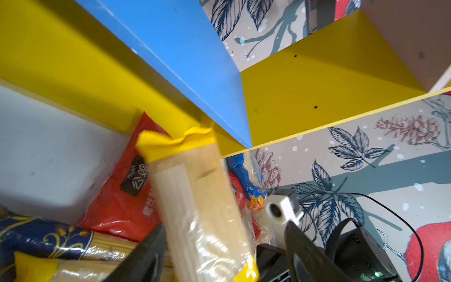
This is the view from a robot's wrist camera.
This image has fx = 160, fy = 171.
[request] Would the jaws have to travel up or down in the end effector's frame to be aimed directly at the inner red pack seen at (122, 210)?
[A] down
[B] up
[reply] A
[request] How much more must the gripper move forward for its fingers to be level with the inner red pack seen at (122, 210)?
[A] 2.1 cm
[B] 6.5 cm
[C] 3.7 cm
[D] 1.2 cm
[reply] B
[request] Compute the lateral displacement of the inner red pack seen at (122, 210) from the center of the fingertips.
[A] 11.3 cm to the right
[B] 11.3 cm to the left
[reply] B
